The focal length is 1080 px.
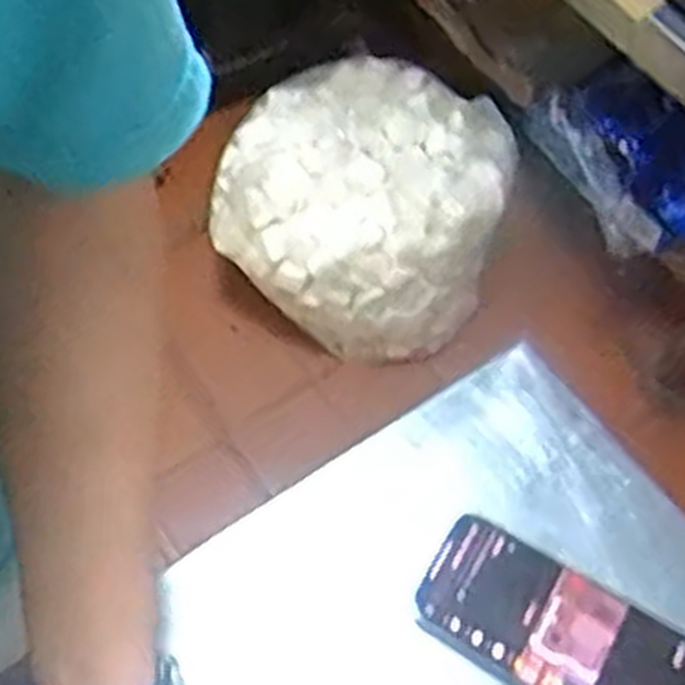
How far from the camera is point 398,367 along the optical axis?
1535 millimetres

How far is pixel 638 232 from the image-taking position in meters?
1.52

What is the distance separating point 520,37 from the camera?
1536mm

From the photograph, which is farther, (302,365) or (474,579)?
(302,365)

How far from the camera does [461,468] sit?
63.2 centimetres

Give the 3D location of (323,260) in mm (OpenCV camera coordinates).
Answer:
(-26, -108, 1414)

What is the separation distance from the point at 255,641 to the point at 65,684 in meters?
0.19

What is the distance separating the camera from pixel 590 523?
0.63 metres

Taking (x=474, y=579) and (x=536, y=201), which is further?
(x=536, y=201)

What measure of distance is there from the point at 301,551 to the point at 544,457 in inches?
6.08

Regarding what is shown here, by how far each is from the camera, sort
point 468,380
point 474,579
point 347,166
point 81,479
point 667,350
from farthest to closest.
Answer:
point 667,350
point 347,166
point 468,380
point 474,579
point 81,479

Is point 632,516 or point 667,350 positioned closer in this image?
point 632,516

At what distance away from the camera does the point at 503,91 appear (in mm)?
1591

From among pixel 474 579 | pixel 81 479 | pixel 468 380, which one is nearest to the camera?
pixel 81 479

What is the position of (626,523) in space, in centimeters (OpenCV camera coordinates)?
(15.8, 10.0, 62.9)

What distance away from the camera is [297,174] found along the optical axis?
56.83 inches

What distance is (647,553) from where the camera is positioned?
0.62m

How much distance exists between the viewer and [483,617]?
578 millimetres

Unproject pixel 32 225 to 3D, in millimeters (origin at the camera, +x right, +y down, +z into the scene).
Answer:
(-105, -39, 358)

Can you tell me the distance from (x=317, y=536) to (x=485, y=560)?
90mm

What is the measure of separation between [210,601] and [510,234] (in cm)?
118.1

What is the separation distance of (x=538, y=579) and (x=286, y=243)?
88.8cm

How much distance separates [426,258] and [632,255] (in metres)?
0.33
